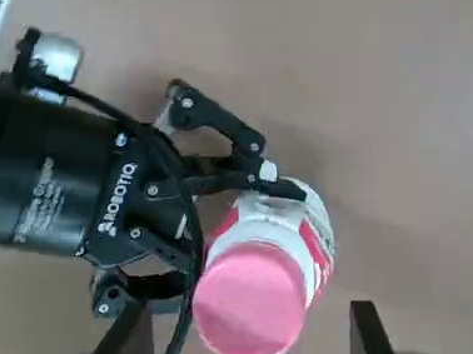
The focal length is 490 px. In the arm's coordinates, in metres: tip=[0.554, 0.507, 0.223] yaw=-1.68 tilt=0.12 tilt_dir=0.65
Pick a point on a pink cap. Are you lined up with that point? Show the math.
Pink cap: at (249, 300)
Where the gripper would land: (261, 296)
Offset right in the image ≈ -0.004 m
Offset up in the image ≈ -0.001 m
Image right, in the arm's axes = (cos(yaw), sin(yaw)) = (cos(-1.68), sin(-1.68)) = (-0.109, -0.994)
Image up, in the arm's axes = (-sin(yaw), cos(yaw)) = (0.994, -0.109)
Move = offset right · image right + offset up · image up = -0.004 · (-0.109, -0.994) + (-0.001) · (0.994, -0.109) = (-0.001, 0.004) m
Target = tip + move = (0.554, 0.507) + (-0.001, 0.004) = (0.553, 0.511) m
Distance to move = √((-0.001)² + 0.004²) = 0.004 m
Lined up (within 0.02 m)? 0.004 < 0.02, so yes
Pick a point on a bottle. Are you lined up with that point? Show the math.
Bottle: at (269, 262)
Where the gripper would land: (261, 296)
Offset right in the image ≈ 0.003 m
Offset up in the image ≈ 0.012 m
Image right, in the arm's axes = (cos(yaw), sin(yaw)) = (cos(-1.68), sin(-1.68)) = (-0.109, -0.994)
Image up, in the arm's axes = (-sin(yaw), cos(yaw)) = (0.994, -0.109)
Move = offset right · image right + offset up · image up = 0.003 · (-0.109, -0.994) + 0.012 · (0.994, -0.109) = (0.012, -0.004) m
Target = tip + move = (0.554, 0.507) + (0.012, -0.004) = (0.566, 0.503) m
Distance to move = √(0.012² + (-0.004)²) = 0.013 m
Lined up (within 0.02 m)? 0.013 < 0.02, so yes
